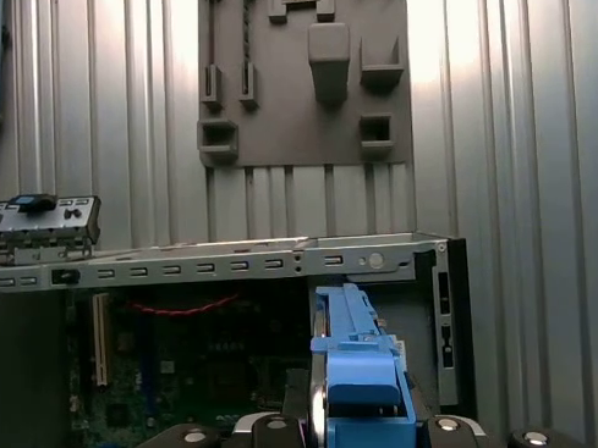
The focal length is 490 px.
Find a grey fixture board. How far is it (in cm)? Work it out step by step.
Location: (291, 16)
Edges: (199, 55), (406, 49)
Span in pixels = sqrt((406 - 199)^2 + (55 - 49)^2) = 207 px
Physical span: about 20.1 cm
Depth = focal length * physical span / span in pixels = 490 * 20.1 / 207 = 47.6 cm
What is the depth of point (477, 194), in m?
0.470
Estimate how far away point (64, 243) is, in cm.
36.1
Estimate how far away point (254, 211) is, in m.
0.482
